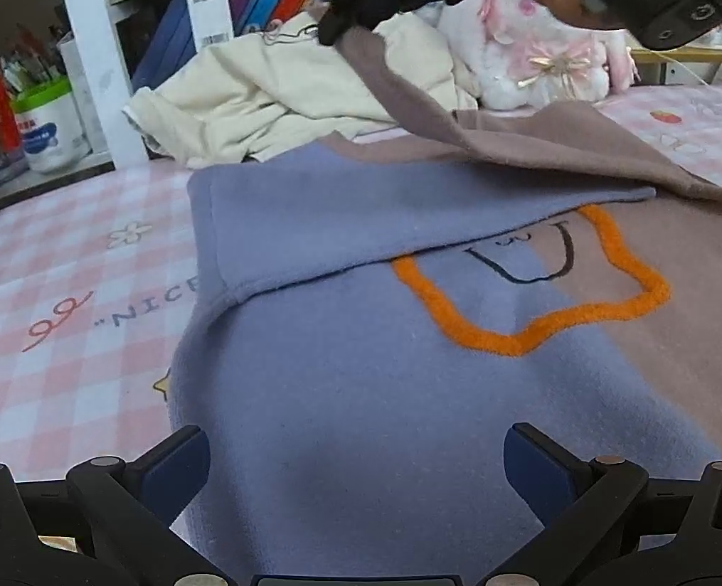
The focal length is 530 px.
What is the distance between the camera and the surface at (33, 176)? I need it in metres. about 0.552 metres
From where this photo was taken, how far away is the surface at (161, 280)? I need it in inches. about 13.1 inches
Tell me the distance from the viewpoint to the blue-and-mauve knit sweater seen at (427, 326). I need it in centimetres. about 25.7 centimetres
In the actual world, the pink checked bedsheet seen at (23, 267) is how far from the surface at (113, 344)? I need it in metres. about 0.172 metres
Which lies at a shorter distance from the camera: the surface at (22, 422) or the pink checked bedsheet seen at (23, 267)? the surface at (22, 422)
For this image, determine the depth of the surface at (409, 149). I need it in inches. about 17.0 inches
